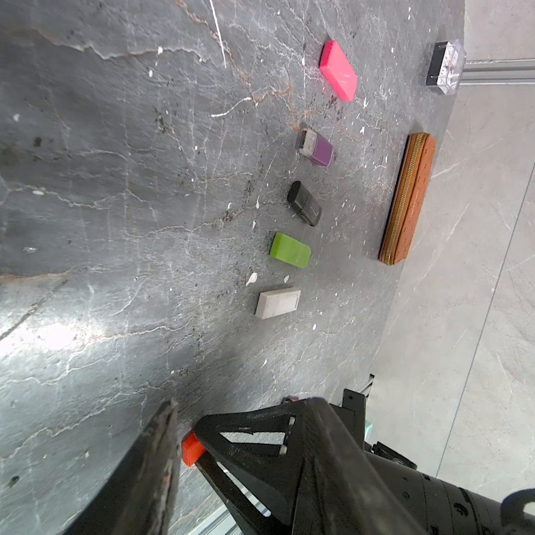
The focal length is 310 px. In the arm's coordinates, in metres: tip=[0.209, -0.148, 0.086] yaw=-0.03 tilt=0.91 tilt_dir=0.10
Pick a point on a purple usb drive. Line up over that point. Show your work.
Purple usb drive: at (314, 145)
Where the gripper would land: (110, 326)
Gap right in the picture ≈ 0.163 m
Gap up in the picture ≈ 0.063 m
Picture right, in the arm's axes = (cos(yaw), sin(yaw)) = (cos(-0.03), sin(-0.03)) = (1.000, -0.030)
Picture up, in the arm's axes = (-sin(yaw), cos(yaw)) = (0.030, 1.000)
Move = gap right × picture right + gap up × picture up = 0.163 × (1.000, -0.030) + 0.063 × (0.030, 1.000) = (0.165, 0.058) m
Goal = tip + move = (0.209, -0.148) + (0.165, 0.058) = (0.374, -0.090) m
Length of the move = √(0.165² + 0.058²) = 0.175 m
Lined up before the move (within 0.02 m)? 0.175 ≥ 0.02, so no
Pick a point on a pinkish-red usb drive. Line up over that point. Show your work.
Pinkish-red usb drive: at (335, 66)
Where the gripper would land: (110, 326)
Gap right in the picture ≈ 0.184 m
Gap up in the picture ≈ 0.113 m
Picture right, in the arm's axes = (cos(yaw), sin(yaw)) = (cos(-0.03), sin(-0.03)) = (1.000, -0.030)
Picture up, in the arm's axes = (-sin(yaw), cos(yaw)) = (0.030, 1.000)
Move = gap right × picture right + gap up × picture up = 0.184 × (1.000, -0.030) + 0.113 × (0.030, 1.000) = (0.187, 0.107) m
Goal = tip + move = (0.209, -0.148) + (0.187, 0.107) = (0.396, -0.041) m
Length of the move = √(0.187² + 0.107²) = 0.215 m
Lined up before the move (within 0.02 m)? 0.215 ≥ 0.02, so no
